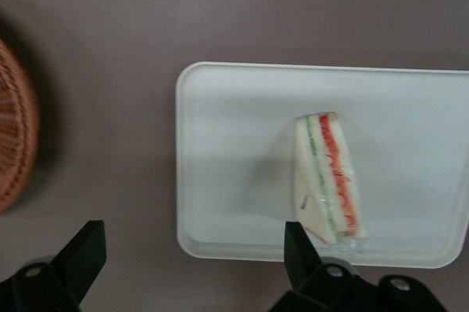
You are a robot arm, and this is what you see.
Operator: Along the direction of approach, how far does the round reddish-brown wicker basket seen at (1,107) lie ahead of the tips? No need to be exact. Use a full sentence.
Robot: Counting only the direction the gripper points, the round reddish-brown wicker basket seen at (1,107) is ahead of the jaw tips by 22 cm.
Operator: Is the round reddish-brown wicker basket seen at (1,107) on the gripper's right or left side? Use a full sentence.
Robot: Aligning the TCP with the round reddish-brown wicker basket seen at (1,107) requires a shift to the left.
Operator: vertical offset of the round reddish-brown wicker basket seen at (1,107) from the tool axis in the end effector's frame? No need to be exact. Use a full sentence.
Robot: For the arm to point straight at the round reddish-brown wicker basket seen at (1,107), its up/down shift in the tool frame is 4 cm up.
